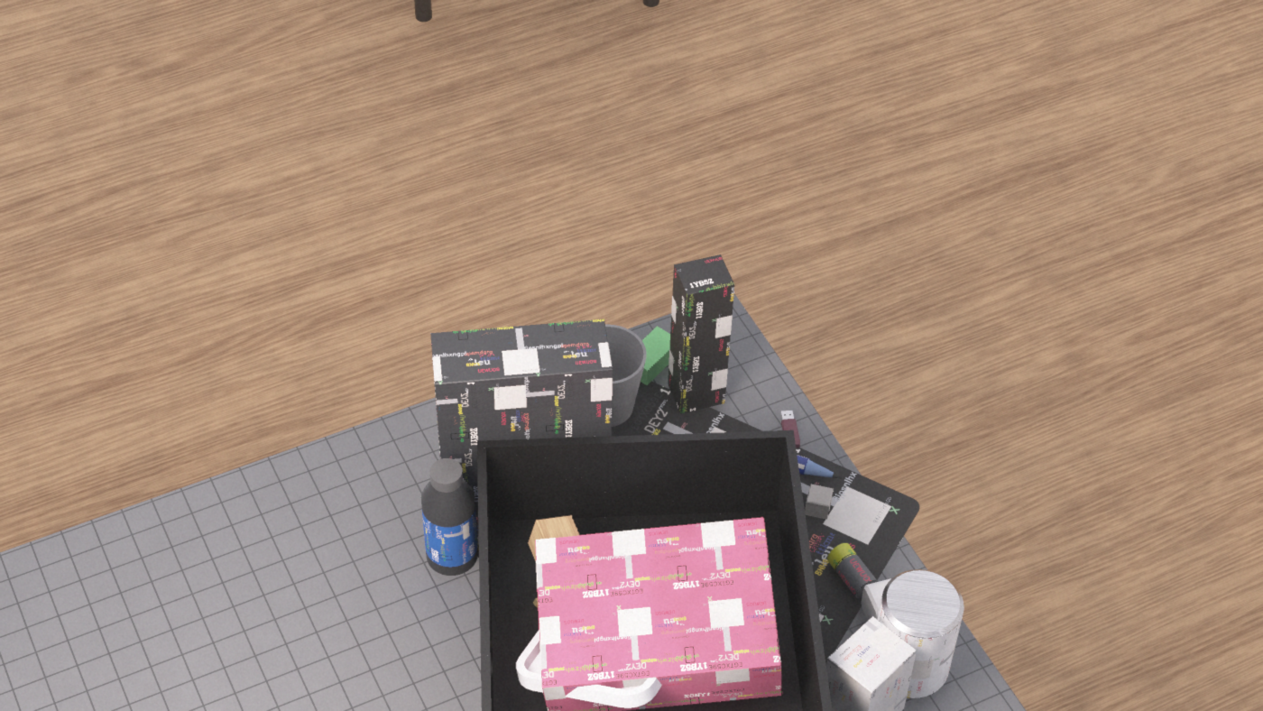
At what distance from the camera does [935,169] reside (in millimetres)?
3371

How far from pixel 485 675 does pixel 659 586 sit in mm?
179

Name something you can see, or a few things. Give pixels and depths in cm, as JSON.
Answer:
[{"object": "can", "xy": [924, 624], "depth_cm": 192.4}, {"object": "box", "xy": [659, 614], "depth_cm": 191.8}]

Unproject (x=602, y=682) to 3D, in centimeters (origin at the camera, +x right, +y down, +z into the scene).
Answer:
(-2.6, 28.5, 188.5)

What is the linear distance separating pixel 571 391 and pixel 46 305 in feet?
4.60

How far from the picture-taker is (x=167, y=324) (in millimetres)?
3130

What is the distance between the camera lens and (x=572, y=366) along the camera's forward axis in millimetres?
1984

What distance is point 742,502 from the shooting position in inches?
83.48

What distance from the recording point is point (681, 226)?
3280 millimetres

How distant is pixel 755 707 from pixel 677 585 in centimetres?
15.0

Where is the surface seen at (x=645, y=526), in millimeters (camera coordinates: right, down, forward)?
(14, 168, 2119)

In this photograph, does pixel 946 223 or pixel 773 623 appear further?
pixel 946 223

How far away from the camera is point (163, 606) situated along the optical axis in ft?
6.73

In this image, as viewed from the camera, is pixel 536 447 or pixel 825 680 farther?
pixel 536 447

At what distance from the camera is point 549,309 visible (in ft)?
10.38

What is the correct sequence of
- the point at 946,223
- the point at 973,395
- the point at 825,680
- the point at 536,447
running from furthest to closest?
the point at 946,223
the point at 973,395
the point at 536,447
the point at 825,680

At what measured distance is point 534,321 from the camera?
123.93 inches

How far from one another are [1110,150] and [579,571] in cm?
174.3
